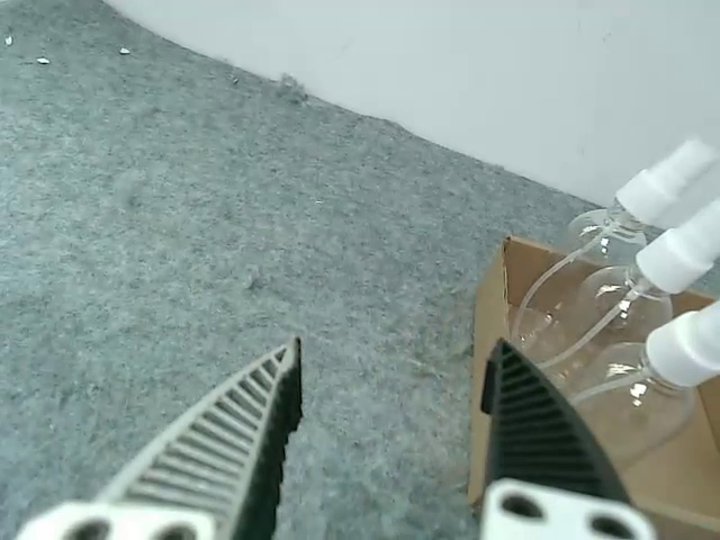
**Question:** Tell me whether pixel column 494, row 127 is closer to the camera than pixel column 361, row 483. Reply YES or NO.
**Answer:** NO

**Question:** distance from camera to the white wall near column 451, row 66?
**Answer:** Around 0.502 m

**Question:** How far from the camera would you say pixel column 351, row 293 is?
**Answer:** Around 0.361 m

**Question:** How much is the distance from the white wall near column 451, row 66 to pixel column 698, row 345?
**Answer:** Around 0.393 m

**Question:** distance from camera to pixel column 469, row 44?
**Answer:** Around 0.483 m

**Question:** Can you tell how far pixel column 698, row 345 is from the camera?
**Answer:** Around 0.180 m

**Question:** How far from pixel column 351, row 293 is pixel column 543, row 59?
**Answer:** Around 0.293 m

